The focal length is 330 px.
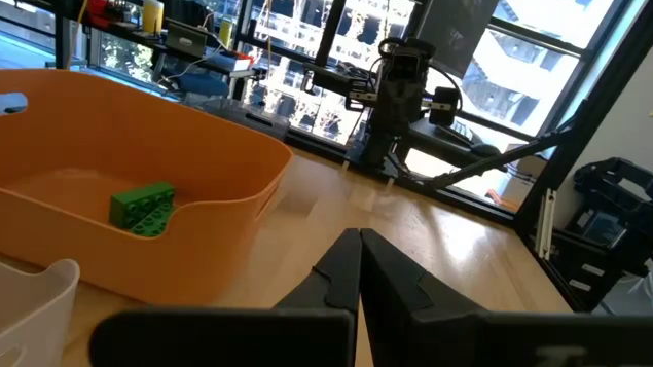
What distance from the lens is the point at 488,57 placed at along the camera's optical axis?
10.873 ft

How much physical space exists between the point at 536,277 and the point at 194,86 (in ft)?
9.455

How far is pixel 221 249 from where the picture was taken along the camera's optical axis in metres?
0.257

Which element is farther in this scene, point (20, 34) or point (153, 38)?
point (20, 34)

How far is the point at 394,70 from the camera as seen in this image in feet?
2.038

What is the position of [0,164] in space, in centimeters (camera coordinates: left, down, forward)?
(31.3, -1.8, 31.9)

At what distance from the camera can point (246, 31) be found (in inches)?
135.48

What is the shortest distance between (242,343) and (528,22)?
400.0 centimetres

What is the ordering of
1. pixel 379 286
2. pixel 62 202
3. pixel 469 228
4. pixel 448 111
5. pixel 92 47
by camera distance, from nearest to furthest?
pixel 379 286 → pixel 62 202 → pixel 448 111 → pixel 469 228 → pixel 92 47

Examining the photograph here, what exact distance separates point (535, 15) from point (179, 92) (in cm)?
339.6

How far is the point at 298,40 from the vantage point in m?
3.380

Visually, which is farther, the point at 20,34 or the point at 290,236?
the point at 20,34

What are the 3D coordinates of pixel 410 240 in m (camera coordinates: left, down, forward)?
(-0.137, 0.092, 0.540)

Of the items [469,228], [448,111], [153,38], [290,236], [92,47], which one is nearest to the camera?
[290,236]

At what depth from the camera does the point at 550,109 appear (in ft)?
11.014

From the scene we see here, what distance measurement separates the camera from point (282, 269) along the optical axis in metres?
0.375

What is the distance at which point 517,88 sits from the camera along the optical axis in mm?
3358

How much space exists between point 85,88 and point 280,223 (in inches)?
10.86

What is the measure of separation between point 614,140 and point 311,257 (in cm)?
359.1

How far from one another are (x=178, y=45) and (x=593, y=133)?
2037mm

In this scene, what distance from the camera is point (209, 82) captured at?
2748 mm

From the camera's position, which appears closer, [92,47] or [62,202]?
[62,202]

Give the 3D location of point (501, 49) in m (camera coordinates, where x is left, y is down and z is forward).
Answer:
(-1.739, -1.330, 3.279)
